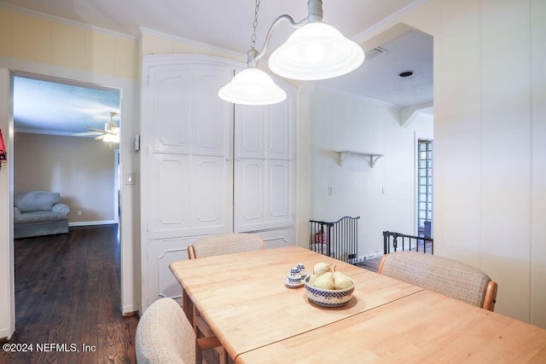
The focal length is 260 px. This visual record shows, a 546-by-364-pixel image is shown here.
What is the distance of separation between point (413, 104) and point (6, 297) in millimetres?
5420

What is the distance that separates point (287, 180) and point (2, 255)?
7.95ft

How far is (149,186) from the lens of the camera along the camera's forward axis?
2250mm

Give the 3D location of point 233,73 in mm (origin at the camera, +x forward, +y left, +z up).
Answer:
(2619, 393, 1072)

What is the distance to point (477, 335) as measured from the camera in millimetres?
772

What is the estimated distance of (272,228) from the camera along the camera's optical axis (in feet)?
9.30

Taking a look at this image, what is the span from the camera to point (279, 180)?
2877 mm

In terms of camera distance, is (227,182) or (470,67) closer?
(470,67)

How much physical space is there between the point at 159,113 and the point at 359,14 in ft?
5.93

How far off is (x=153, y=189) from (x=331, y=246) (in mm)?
2496

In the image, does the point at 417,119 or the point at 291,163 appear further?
the point at 417,119

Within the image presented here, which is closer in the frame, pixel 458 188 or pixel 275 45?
pixel 458 188

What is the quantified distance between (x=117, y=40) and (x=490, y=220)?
3131mm

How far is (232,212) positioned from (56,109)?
4332 mm

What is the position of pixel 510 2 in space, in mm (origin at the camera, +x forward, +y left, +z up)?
(1453, -1305, 988)

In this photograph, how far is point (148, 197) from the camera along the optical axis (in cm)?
225

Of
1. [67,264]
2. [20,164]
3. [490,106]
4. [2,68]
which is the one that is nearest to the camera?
[490,106]

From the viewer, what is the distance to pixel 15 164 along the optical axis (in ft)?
20.6

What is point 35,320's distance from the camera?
7.48ft

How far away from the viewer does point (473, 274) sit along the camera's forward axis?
1107mm

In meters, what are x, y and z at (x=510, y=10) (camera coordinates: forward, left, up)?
(1.45, -1.30, 0.94)

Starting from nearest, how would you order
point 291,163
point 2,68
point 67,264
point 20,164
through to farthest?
point 2,68 < point 291,163 < point 67,264 < point 20,164

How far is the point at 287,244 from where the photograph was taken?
9.70ft
